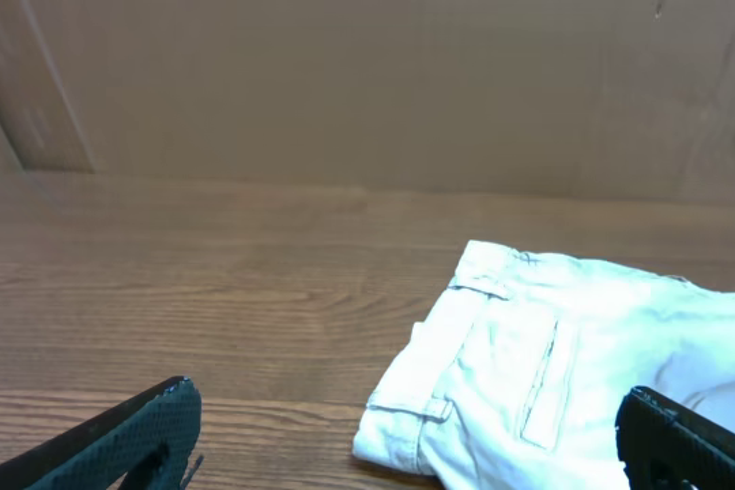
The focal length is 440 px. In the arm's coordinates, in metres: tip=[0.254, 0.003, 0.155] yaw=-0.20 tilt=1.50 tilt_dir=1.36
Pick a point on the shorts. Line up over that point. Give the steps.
Shorts: pixel (554, 328)
Where the gripper would land: below the picture
Offset right in the picture ≈ 0.114 m
Offset up in the picture ≈ 0.187 m
Picture right, in the arm's axes = (cos(yaw), sin(yaw)) = (cos(-0.20), sin(-0.20)) = (0.980, -0.199)
Picture up, in the arm's axes = (-sin(yaw), cos(yaw)) = (0.199, 0.980)
Move = offset right × picture right + offset up × picture up = 0.114 × (0.980, -0.199) + 0.187 × (0.199, 0.980) = (0.149, 0.161) m
New position = tip + move = (0.254, 0.003) + (0.149, 0.161) = (0.403, 0.164) m
Length of the move = √(0.149² + 0.161²) = 0.219 m
Already lined up (within 0.02 m)? 0.219 ≥ 0.02, so no
